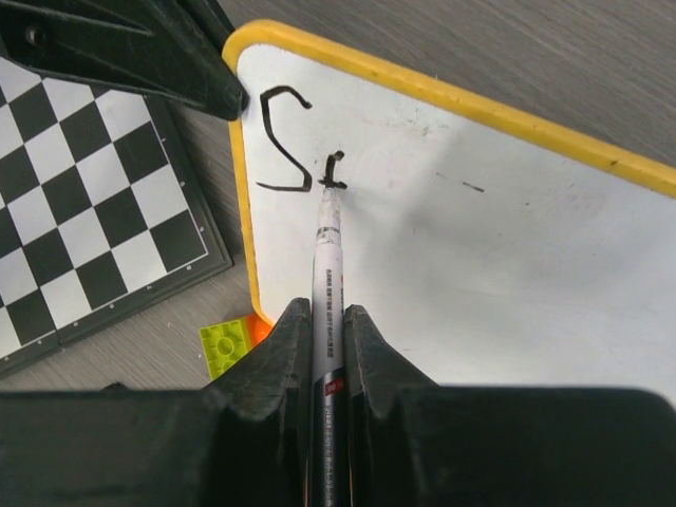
farther from lens, the spot at (351, 233) or the spot at (147, 233): the spot at (147, 233)
the spot at (72, 378) range from camera: 37 centimetres
the spot at (228, 211) z-depth: 34 centimetres
the spot at (453, 206) range from camera: 16 centimetres
